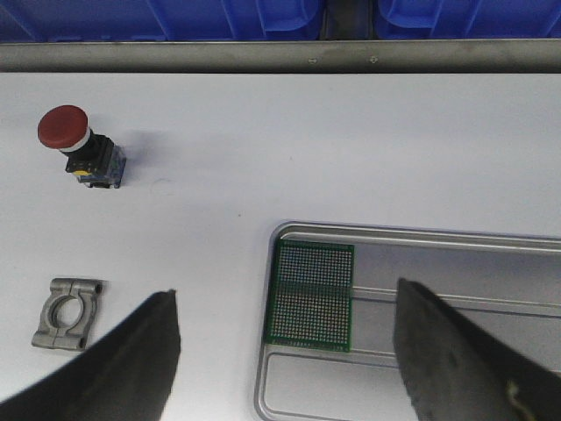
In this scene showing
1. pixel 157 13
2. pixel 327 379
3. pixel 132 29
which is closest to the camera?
pixel 327 379

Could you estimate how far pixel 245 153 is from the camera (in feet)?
1.27

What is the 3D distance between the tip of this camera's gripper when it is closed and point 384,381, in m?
0.21

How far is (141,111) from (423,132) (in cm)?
26.4

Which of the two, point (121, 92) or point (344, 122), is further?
point (121, 92)

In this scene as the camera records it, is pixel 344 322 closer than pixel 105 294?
Yes

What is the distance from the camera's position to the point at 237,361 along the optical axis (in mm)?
311

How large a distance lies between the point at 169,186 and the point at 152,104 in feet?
0.31

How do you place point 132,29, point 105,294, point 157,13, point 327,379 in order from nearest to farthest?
1. point 327,379
2. point 105,294
3. point 157,13
4. point 132,29

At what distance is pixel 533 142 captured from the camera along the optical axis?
0.36m

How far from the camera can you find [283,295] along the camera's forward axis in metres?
0.33

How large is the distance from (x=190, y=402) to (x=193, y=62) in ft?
1.00

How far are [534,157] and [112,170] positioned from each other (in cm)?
35.1

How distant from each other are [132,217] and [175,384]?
14.1 cm

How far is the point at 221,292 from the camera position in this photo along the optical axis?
0.34 metres

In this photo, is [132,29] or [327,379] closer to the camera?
[327,379]

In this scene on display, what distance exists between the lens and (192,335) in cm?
32.3

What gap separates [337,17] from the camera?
392 mm

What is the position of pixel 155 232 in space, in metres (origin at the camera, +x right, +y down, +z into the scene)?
(-0.103, 0.027, 0.363)

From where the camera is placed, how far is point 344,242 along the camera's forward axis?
338 millimetres

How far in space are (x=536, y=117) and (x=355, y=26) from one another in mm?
173

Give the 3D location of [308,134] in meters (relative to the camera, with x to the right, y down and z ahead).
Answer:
(0.027, -0.059, 0.388)

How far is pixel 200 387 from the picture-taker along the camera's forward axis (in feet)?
1.00

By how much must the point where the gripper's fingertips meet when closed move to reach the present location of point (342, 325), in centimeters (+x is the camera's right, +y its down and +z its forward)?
(4.3, 5.8, 19.5)

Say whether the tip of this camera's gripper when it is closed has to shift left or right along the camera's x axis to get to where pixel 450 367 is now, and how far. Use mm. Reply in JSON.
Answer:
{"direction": "right", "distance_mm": 30}

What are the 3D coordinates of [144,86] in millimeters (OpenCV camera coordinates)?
(-134, -114, 434)

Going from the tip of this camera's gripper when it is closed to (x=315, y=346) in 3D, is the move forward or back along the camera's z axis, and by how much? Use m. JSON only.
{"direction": "forward", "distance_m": 0.190}
